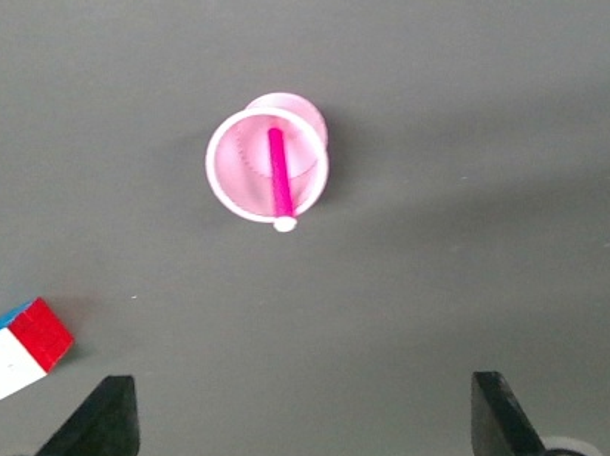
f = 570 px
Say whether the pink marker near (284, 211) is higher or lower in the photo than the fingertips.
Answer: Higher.
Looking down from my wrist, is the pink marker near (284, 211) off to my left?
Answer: yes
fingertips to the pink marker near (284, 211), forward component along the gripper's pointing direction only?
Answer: About 27.1 cm.
